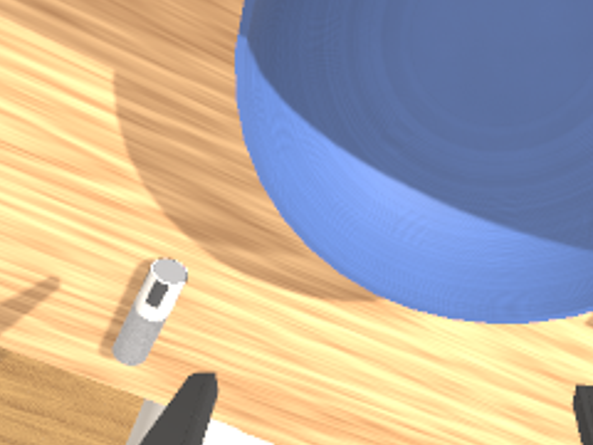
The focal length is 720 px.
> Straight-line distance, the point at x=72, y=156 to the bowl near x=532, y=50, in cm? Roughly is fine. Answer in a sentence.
The distance from the point at x=72, y=156 to the bowl near x=532, y=50 is 21cm.
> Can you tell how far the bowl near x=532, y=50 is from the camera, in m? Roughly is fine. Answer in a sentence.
The distance from the camera to the bowl near x=532, y=50 is 0.28m.
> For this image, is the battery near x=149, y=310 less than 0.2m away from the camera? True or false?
false
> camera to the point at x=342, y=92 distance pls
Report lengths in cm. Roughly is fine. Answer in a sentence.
From the lens, the point at x=342, y=92 is about 29cm away.
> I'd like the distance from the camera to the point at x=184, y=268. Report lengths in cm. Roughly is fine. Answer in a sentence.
The camera is separated from the point at x=184, y=268 by 37cm.
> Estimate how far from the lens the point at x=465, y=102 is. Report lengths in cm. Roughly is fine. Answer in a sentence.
The z-distance from the camera to the point at x=465, y=102 is 30cm.
